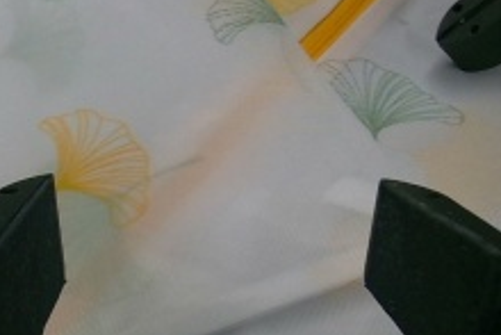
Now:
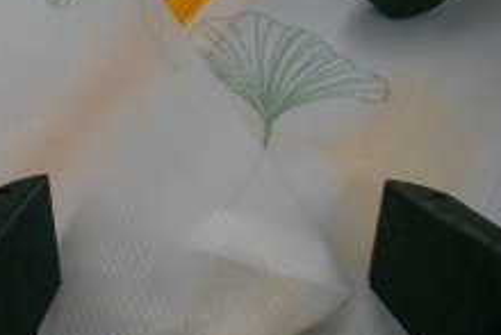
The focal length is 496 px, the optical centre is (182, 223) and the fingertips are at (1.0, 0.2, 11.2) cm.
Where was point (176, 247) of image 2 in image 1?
[316, 200]
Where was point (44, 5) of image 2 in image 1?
[214, 41]
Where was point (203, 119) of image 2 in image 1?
[327, 126]
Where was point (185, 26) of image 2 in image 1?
[314, 61]
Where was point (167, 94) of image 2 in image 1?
[301, 107]
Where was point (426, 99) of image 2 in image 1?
[490, 127]
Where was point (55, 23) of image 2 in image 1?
[221, 54]
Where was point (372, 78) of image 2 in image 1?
[450, 110]
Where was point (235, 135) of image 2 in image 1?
[354, 133]
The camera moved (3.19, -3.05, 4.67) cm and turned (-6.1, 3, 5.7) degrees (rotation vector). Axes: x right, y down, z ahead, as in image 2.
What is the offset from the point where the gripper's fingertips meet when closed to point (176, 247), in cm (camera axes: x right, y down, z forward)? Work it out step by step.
In image 1: (316, 200)
Lens distortion: small
Without the rotation = (316, 200) rotated by (6.1, -3, -5.7) degrees = (284, 135)
Shift in y = 135 − 247 = -112 px
Pixels from centre = 135 − 223 = -88 px
Depth = (focal length × move down − pixels from centre × move ahead) / shift = (496 × (-3.05) − (-88) × 4.67) / (-112) = (-1512.8 − (-410.96)) / (-112) = -1101.84 / (-112) = 9.8 cm
Right of the camera = (x − centre x) × depth / focal length = (176 − 182) × 9.8 / 496 = -0.1 cm
Down from the camera = (y − centre y) × depth / focal length = (247 − 223) × 9.8 / 496 = 0.5 cm
From the fingertips = (right, down, depth) − fingertips = (-0.1, 0.5, 9.8) − (1.0, 0.2, 11.2) = (-1.1, 0.3, -1.4) cm
Between the fingers? yes
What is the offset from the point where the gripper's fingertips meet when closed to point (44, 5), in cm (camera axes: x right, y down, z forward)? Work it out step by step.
In image 1: (214, 41)
Lens distortion: small
Without the rotation = (214, 41) rotated by (6.1, -3, -5.7) degrees = (167, -22)
Shift in x = 167 − 44 = 123 px
Pixels from centre = 167 − 182 = -15 px
Depth = (focal length × move right − pixels from centre × move ahead) / shift = (496 × 3.19 − (-15) × 4.67) / 123 = (1582.24 − (-70.05)) / 123 = 1652.29 / 123 = 13.4 cm
Right of the camera = (x − centre x) × depth / focal length = (44 − 182) × 13.4 / 496 = -3.7 cm
Down from the camera = (y − centre y) × depth / focal length = (5 − 223) × 13.4 / 496 = -5.9 cm
From the fingertips = (right, down, depth) − fingertips = (-3.7, -5.9, 13.4) − (1.0, 0.2, 11.2) = (-4.7, -6.1, 2.2) cm
Between the fingers? no
